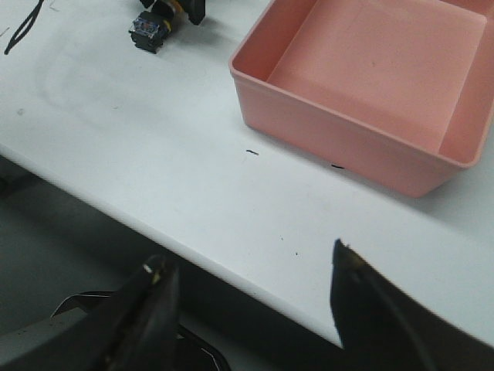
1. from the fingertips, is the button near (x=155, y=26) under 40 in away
yes
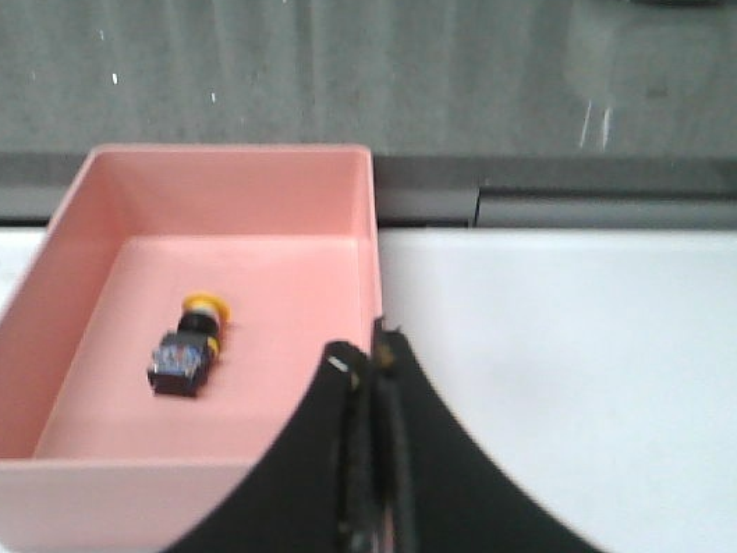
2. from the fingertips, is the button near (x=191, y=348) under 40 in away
yes
